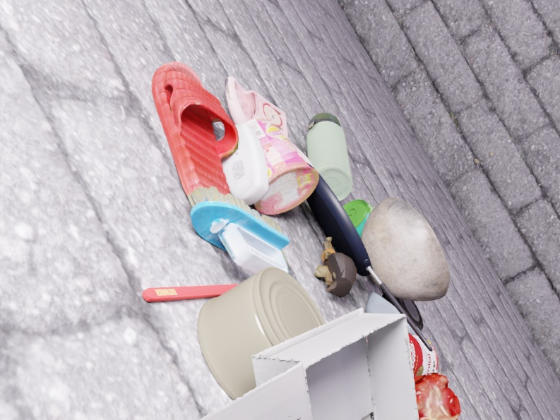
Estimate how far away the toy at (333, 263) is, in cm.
95.0
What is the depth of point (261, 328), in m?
0.61
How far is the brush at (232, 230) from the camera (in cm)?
72.4
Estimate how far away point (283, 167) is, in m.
0.85
